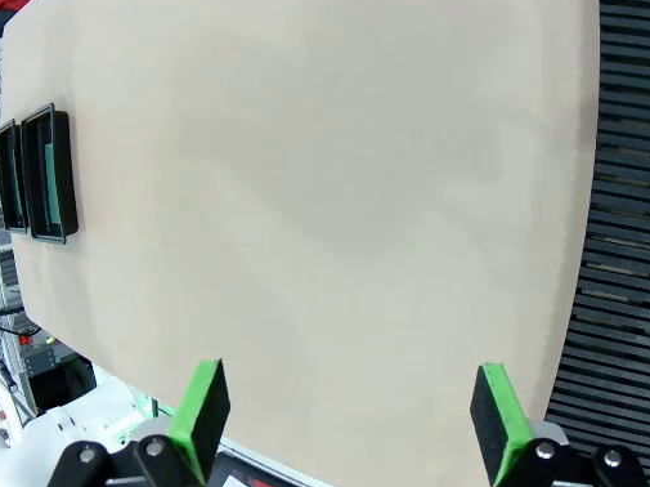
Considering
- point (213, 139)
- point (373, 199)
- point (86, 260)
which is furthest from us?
point (86, 260)

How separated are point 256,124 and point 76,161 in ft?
1.099

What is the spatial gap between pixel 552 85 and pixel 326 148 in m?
0.163

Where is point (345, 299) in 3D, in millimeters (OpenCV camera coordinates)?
(15, 42, 345)

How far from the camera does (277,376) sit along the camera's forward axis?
1.334 ft

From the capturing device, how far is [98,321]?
1.957ft

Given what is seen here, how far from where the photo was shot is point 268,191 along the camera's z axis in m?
0.366

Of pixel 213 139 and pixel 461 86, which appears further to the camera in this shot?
pixel 213 139

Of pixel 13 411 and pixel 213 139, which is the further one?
pixel 13 411

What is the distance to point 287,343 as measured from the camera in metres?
0.390

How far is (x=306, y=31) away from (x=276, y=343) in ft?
0.851

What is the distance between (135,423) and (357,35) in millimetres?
838

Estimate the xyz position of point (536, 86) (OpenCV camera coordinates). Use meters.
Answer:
(0.122, -0.091, 0.236)

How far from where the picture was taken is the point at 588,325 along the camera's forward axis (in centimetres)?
22.5

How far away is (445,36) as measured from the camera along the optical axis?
0.851ft

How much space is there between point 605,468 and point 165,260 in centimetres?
45.2

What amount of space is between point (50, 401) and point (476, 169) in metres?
2.553

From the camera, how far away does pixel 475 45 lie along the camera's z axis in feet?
0.822

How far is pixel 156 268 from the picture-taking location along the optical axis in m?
0.479

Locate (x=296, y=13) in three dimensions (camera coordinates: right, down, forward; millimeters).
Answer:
(-23, -173, 316)

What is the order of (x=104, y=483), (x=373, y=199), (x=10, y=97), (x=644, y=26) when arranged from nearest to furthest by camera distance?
1. (x=104, y=483)
2. (x=644, y=26)
3. (x=373, y=199)
4. (x=10, y=97)

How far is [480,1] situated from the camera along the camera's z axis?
0.241 metres

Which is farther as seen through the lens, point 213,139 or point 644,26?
point 213,139
